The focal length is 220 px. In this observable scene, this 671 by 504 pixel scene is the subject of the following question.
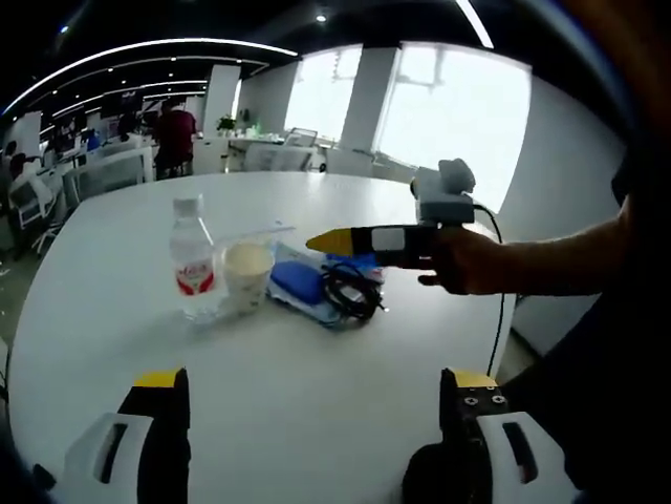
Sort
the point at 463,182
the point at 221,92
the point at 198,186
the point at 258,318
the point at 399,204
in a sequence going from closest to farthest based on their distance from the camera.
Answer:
the point at 463,182 → the point at 258,318 → the point at 198,186 → the point at 399,204 → the point at 221,92

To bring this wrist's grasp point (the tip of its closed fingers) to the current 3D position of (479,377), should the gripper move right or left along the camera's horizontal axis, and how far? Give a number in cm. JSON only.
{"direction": "right", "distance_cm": 7.8}

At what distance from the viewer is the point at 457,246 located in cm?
20.3

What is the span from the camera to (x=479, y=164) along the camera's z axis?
161.6 cm

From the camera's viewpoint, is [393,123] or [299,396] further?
[393,123]

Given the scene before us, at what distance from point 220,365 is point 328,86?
3.95 meters

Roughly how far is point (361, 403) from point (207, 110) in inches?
217.90

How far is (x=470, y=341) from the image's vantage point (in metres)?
0.36

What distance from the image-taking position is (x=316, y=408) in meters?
0.23

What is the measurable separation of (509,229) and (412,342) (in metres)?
1.97

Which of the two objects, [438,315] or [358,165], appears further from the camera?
[358,165]

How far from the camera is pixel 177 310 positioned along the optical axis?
30.4 centimetres

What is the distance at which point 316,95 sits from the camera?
3.02 m

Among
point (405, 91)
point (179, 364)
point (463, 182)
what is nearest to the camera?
point (463, 182)

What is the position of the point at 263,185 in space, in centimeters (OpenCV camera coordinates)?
(-25.1, -32.1, 82.4)

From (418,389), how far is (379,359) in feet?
0.26

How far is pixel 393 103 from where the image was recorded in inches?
84.49

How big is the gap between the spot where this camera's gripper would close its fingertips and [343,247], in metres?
0.10

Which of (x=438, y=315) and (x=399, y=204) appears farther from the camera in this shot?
(x=399, y=204)

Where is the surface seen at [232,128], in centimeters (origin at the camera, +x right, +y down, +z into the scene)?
(-166.1, -241.7, 312.4)

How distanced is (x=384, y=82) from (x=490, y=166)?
1698 millimetres

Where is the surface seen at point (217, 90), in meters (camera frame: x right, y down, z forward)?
(-2.420, -3.887, 3.344)

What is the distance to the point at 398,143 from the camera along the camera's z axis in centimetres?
231.6

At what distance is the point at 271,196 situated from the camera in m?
0.73

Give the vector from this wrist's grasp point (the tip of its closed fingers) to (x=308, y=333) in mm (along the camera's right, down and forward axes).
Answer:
(-25, 52, 204)

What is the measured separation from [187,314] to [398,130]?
111.20 inches

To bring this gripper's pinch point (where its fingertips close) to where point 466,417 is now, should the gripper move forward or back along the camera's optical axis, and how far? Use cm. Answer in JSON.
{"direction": "back", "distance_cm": 6.9}
